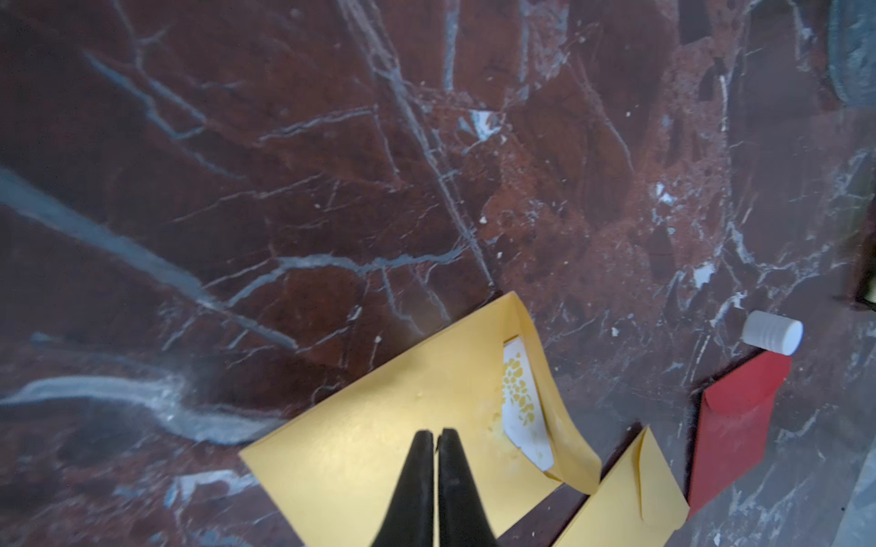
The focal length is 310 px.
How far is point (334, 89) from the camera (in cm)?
9.2
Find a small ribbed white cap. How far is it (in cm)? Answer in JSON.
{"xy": [772, 331], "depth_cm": 20.8}
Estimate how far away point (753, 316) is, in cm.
21.9
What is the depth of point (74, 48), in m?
0.07
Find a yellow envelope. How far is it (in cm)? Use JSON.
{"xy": [378, 455], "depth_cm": 11.7}
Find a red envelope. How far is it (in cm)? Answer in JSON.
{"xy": [735, 425], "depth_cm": 23.2}
